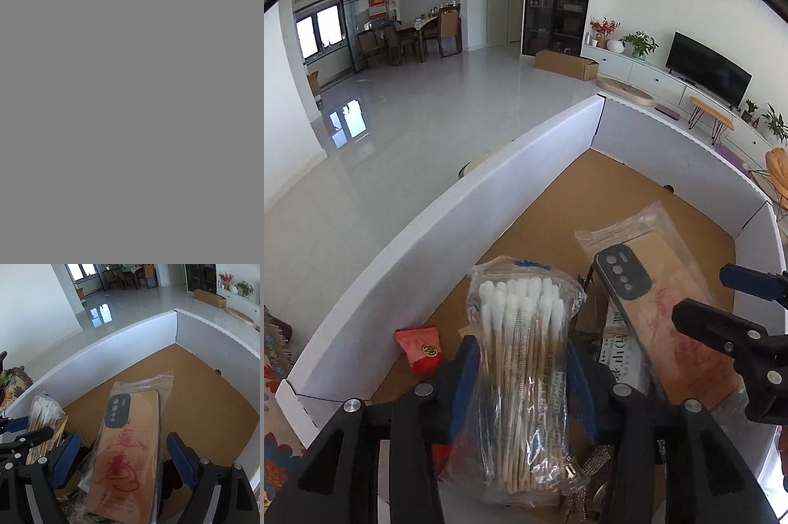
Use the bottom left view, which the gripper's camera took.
Prompt: Need to know the nearer one: the point at (176, 409) or the point at (54, 349).
Response: the point at (176, 409)

Prompt: As seen in the photo, which lies farther from the camera: the point at (138, 323) or the point at (138, 441)?
Response: the point at (138, 323)

Prompt: depth of the point at (86, 341)
Response: 1542 millimetres

